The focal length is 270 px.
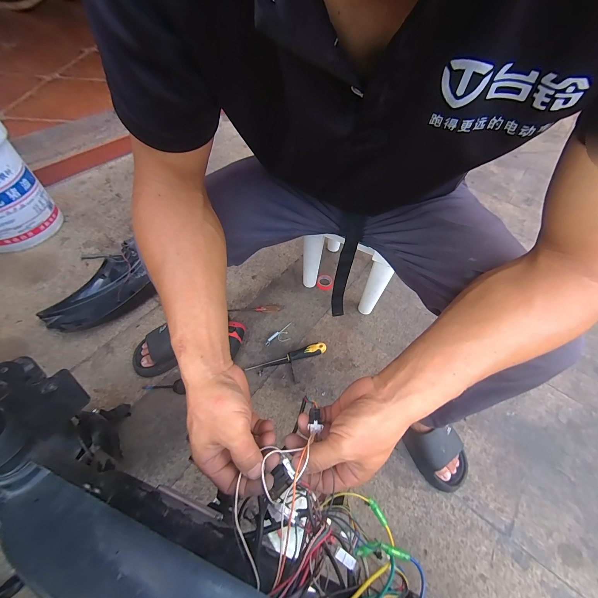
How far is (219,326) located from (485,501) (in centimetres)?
70.1

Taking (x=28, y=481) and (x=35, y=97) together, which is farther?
(x=35, y=97)

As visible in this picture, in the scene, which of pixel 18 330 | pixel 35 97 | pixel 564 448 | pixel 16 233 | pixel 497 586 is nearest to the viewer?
pixel 497 586

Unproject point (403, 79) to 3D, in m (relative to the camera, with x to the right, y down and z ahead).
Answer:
(0.071, -0.150, 0.182)

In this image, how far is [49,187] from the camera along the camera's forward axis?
983 millimetres

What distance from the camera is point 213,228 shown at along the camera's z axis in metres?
0.31

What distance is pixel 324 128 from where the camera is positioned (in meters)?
0.23

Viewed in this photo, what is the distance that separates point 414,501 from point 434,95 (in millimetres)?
708

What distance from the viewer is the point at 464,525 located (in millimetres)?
550

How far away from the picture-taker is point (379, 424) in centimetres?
23.1

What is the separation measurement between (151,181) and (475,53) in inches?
10.94

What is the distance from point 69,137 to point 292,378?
1.33 metres

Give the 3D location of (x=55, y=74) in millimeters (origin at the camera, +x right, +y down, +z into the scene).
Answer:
(-1308, -1206, 1431)

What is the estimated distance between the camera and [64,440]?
380mm

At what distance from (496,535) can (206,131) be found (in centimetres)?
85.8

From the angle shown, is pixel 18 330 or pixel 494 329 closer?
pixel 494 329

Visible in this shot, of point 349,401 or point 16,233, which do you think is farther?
point 16,233

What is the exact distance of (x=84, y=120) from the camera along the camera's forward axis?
1.17m

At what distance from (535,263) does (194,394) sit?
0.33m

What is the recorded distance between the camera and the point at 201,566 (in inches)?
6.46

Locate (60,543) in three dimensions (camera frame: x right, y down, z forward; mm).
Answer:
(-164, 168, 183)

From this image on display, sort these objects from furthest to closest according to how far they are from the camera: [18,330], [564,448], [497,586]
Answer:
[18,330] → [564,448] → [497,586]

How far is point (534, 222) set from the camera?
3.597 feet
